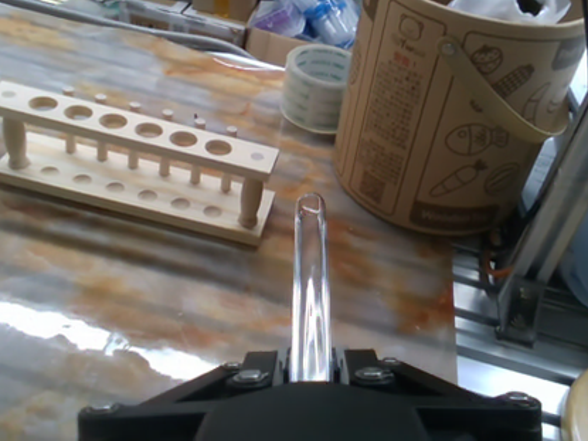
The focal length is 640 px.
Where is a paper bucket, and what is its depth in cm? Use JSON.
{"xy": [455, 107], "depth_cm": 52.0}
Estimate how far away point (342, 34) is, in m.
1.971
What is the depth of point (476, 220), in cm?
60.1
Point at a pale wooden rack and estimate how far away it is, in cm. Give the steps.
Position in the image: (159, 192)
Edge pixels: (3, 126), (273, 194)
Span in the image = sqrt((273 - 3)^2 + (194 - 126)^2) = 278 px
True span: about 23.4 cm
Depth = focal length * true span / span in the image = 640 * 23.4 / 278 = 53.9 cm
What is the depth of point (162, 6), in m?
2.030
